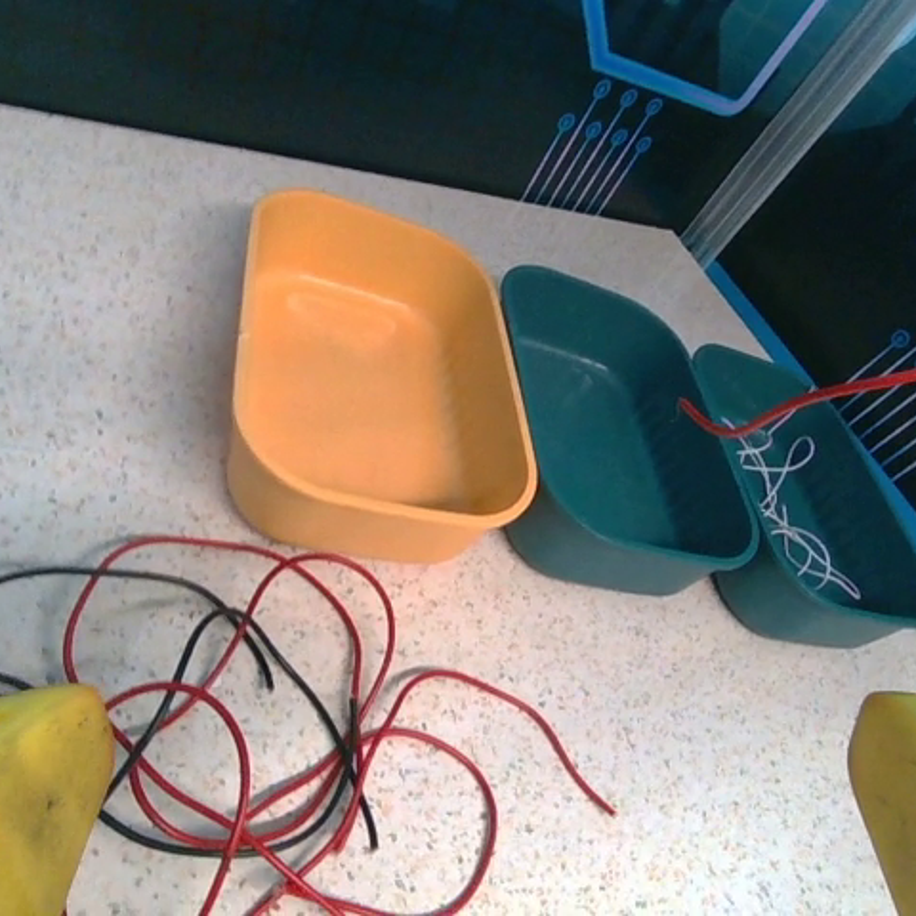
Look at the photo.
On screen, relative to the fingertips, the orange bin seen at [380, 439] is higher.
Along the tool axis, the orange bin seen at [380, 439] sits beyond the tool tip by 342 millimetres.
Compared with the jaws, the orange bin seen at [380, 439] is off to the left.
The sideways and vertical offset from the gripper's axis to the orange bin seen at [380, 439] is 61 millimetres left and 125 millimetres down.
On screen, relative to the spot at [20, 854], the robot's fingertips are higher.
